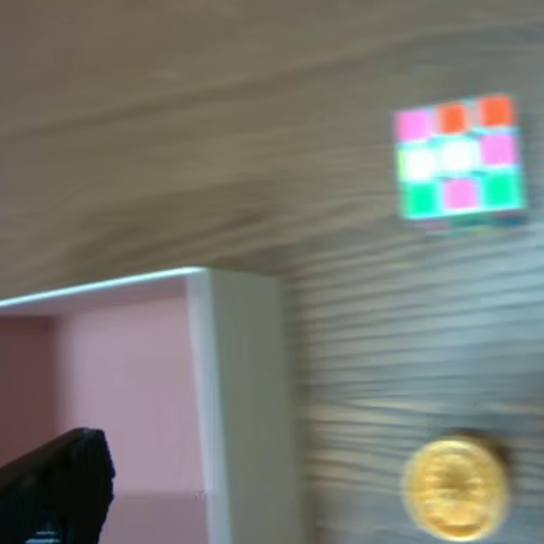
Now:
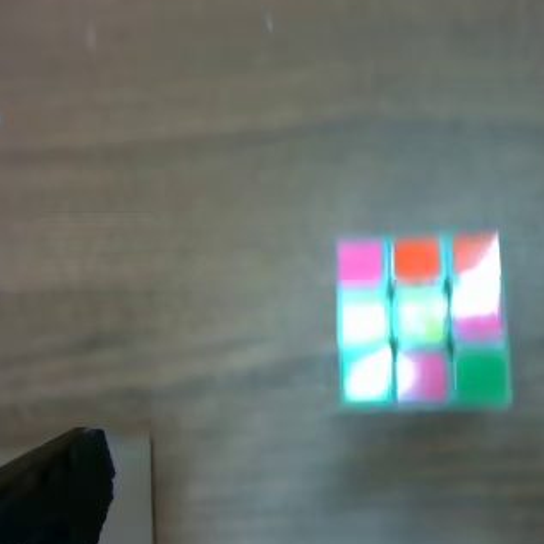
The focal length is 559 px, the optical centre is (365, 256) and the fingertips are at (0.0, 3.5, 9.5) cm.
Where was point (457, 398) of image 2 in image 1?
[484, 208]
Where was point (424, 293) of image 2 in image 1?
[459, 140]
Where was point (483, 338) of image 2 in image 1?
[499, 165]
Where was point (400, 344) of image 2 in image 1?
[442, 176]
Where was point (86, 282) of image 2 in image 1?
[234, 179]
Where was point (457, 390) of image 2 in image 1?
[483, 202]
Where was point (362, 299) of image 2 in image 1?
[416, 149]
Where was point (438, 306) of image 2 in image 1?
[468, 147]
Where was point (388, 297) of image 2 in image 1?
[434, 146]
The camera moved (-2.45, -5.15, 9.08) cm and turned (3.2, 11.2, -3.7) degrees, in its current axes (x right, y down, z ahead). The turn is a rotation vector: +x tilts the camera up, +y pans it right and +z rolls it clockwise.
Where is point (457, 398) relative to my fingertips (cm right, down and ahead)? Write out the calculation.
Match in image 1: (484, 208)
Lens distortion: small
With the camera's turn undone = (484, 208) rotated by (-3.2, -11.2, 3.7) degrees = (375, 244)
Parallax in y = 244 - 398 = -154 px
Pixels from centre = 244 - 256 = -12 px
Depth = (focal length · move down - pixels from centre · move ahead) / parallax = (559 · (-5.15) - (-12) · 9.08) / (-154) = (-2878.85 - (-108.96)) / (-154) = -2769.89 / (-154) = 18.0 cm
Right of the camera = (x - centre x) · depth / focal length = (457 - 365) · 18.0 / 559 = 3.0 cm
Down from the camera = (y - centre y) · depth / focal length = (398 - 256) · 18.0 / 559 = 4.6 cm
Offset = (right, down, depth) - fingertips = (3.0, 4.6, 18.0) - (0.0, 3.5, 9.5) = (3.0, 1.1, 8.5) cm
Would the fingertips close on that exact spot? no
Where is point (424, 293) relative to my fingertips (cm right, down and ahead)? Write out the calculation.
Match in image 1: (459, 140)
Lens distortion: small
With the camera's turn undone = (459, 140) rotated by (-3.2, -11.2, 3.7) degrees = (355, 176)
Parallax in y = 176 - 293 = -117 px
Pixels from centre = 176 - 256 = -80 px
Depth = (focal length · move down - pixels from centre · move ahead) / parallax = (559 · (-5.15) - (-80) · 9.08) / (-117) = (-2878.85 - (-726.4)) / (-117) = -2152.45 / (-117) = 18.4 cm
Right of the camera = (x - centre x) · depth / focal length = (424 - 365) · 18.4 / 559 = 1.9 cm
Down from the camera = (y - centre y) · depth / focal length = (293 - 256) · 18.4 / 559 = 1.2 cm
Offset = (right, down, depth) - fingertips = (1.9, 1.2, 18.4) - (0.0, 3.5, 9.5) = (1.9, -2.3, 8.9) cm
Would the fingertips close on that exact spot? no
